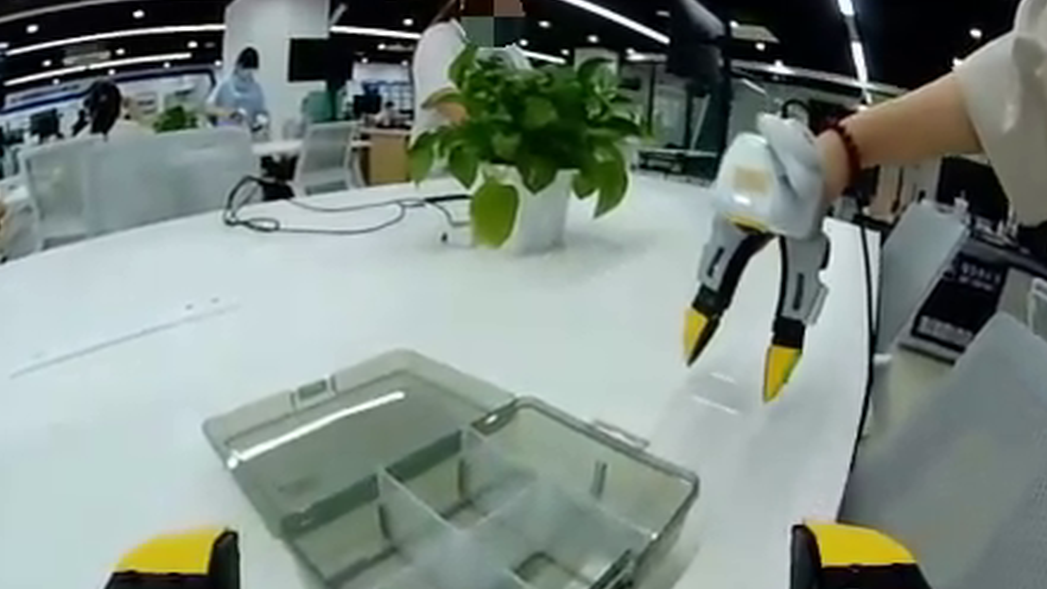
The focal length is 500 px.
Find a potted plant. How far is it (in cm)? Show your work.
Pixel: (542, 136)
Endpoints: (419, 140), (627, 162)
Apparent size = sqrt((627 - 419)^2 + (162 - 140)^2) = 209 px
True size: about 29.9 cm
Distance = focal length * true size / apparent size = 500 * 29.9 / 209 = 71.5 cm
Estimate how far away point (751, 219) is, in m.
0.284
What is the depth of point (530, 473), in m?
0.223
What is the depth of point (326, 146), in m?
2.756
